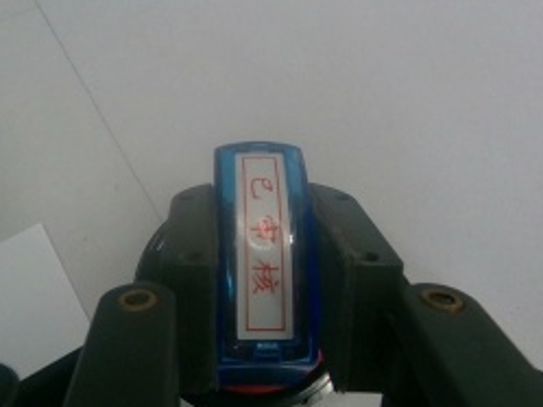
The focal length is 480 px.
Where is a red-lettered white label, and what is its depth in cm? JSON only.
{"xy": [264, 247], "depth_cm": 8.3}
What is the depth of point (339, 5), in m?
0.207
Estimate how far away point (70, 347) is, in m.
0.145
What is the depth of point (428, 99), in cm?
18.9
